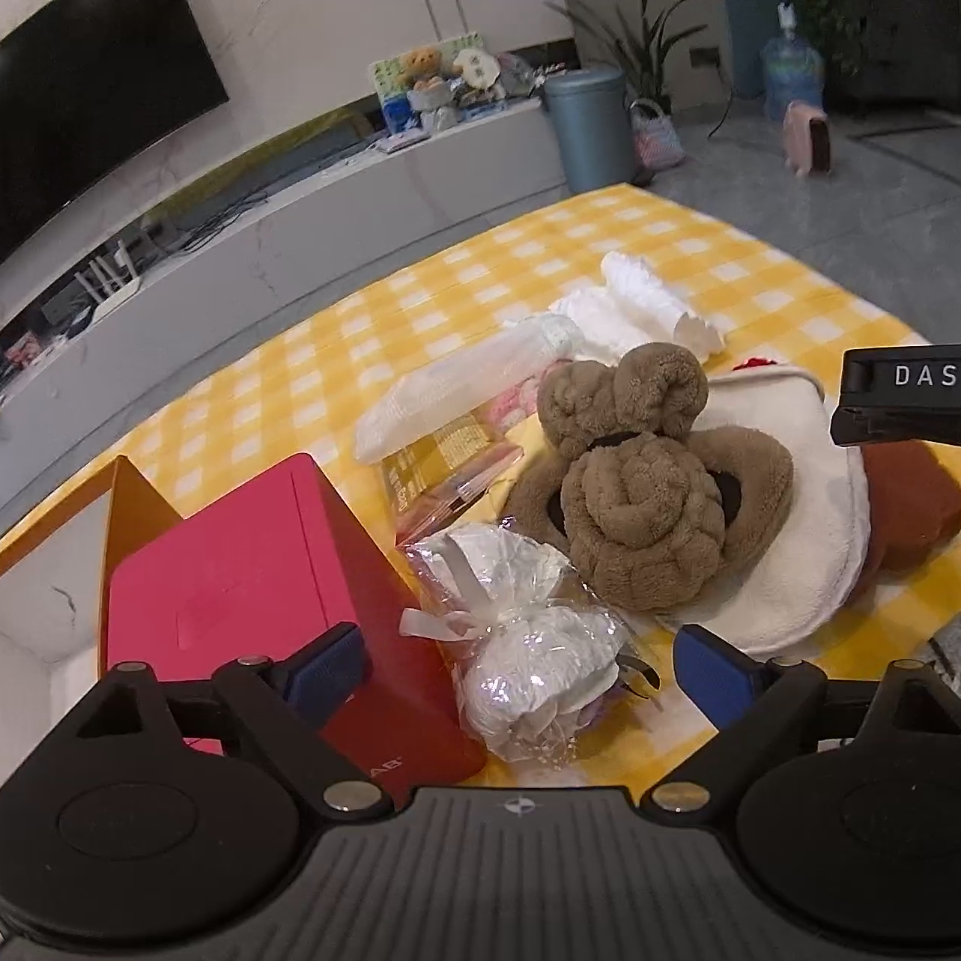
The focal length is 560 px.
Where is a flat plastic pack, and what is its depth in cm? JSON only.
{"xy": [457, 390], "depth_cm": 31.1}
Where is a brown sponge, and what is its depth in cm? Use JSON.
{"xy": [905, 510], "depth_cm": 22.4}
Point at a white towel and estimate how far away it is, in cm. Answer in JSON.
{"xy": [793, 540], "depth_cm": 22.5}
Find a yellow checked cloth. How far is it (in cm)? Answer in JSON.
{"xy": [777, 270], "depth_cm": 40.7}
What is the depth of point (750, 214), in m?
1.269
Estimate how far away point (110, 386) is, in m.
1.384
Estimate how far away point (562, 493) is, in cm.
26.0
